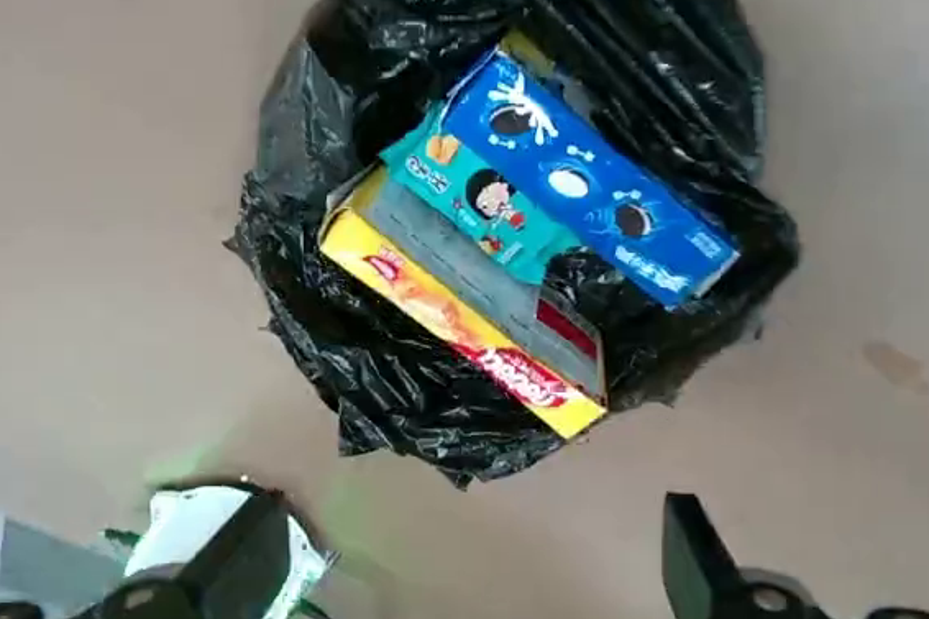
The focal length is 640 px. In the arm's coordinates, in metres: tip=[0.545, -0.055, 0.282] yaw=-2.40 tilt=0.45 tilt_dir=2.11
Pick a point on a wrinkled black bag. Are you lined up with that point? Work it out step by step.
Wrinkled black bag: pixel (647, 32)
Where the gripper would land: (542, 168)
Offset right in the picture ≈ 0.052 m
Offset up in the picture ≈ 0.064 m
Picture right, in the arm's axes = (cos(yaw), sin(yaw)) = (cos(-2.40), sin(-2.40)) = (-0.737, -0.675)
Picture up, in the arm's axes = (-sin(yaw), cos(yaw)) = (0.675, -0.737)
Move = offset right * picture right + offset up * picture up = 0.052 * (-0.737, -0.675) + 0.064 * (0.675, -0.737) = (0.005, -0.082) m
New position = tip + move = (0.545, -0.055) + (0.005, -0.082) = (0.550, -0.137) m
Length of the move = sqrt(0.005^2 + (-0.082)^2) = 0.082 m
Lined up (within 0.02 m)? 0.082 >= 0.02, so no
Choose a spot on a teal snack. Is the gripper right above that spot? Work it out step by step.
Teal snack: pixel (429, 160)
Where the gripper would land: (542, 168)
Offset right in the picture ≈ -0.069 m
Offset up in the picture ≈ -0.007 m
Picture right, in the arm's axes = (cos(yaw), sin(yaw)) = (cos(-2.40), sin(-2.40)) = (-0.737, -0.675)
Picture up, in the arm's axes = (-sin(yaw), cos(yaw)) = (0.675, -0.737)
Move = offset right * picture right + offset up * picture up = -0.069 * (-0.737, -0.675) + (-0.007) * (0.675, -0.737) = (0.046, 0.052) m
New position = tip + move = (0.545, -0.055) + (0.046, 0.052) = (0.591, -0.003) m
Length of the move = sqrt(0.046^2 + 0.052^2) = 0.069 m
Lined up (within 0.02 m)? 0.069 >= 0.02, so no
